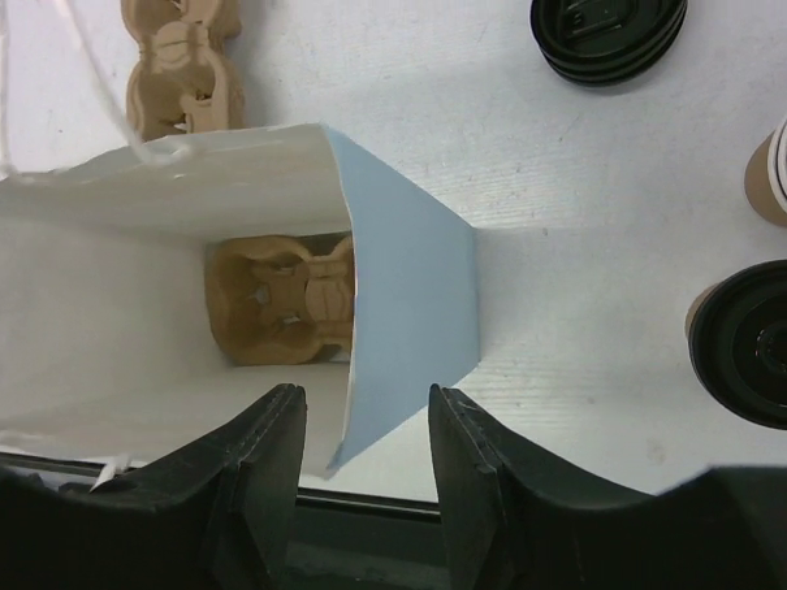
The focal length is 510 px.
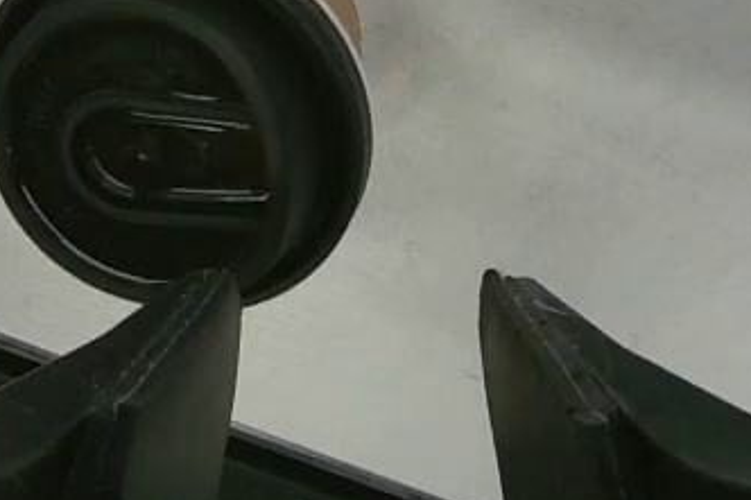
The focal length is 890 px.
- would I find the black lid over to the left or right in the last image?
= left
